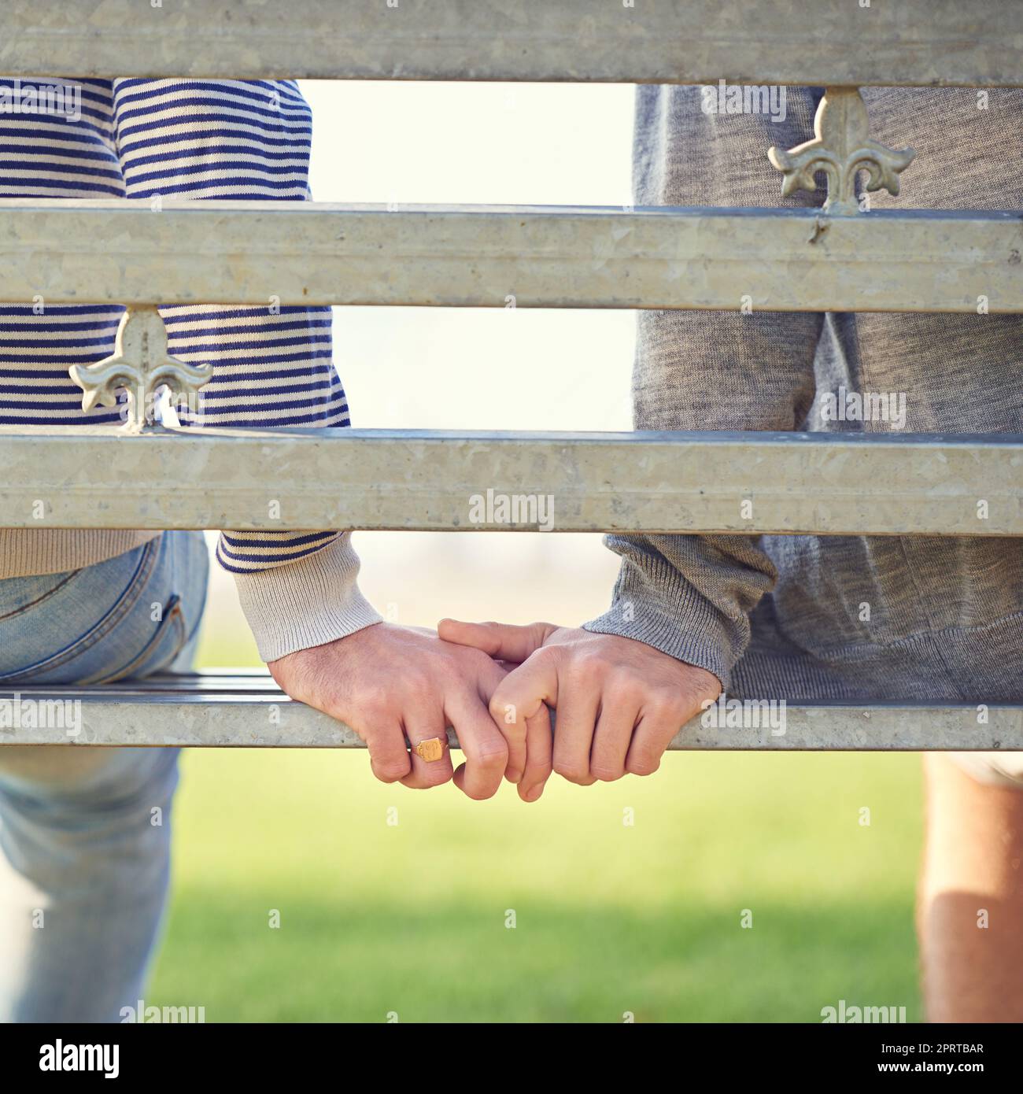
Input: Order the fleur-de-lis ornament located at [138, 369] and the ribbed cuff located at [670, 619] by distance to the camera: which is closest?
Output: fleur-de-lis ornament
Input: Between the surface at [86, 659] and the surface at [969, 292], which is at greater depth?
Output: surface at [86, 659]
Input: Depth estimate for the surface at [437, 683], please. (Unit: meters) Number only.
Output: 1.30
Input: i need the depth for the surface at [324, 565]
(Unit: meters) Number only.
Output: 1.34
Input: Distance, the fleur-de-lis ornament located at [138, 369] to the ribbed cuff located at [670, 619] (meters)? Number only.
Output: 0.43
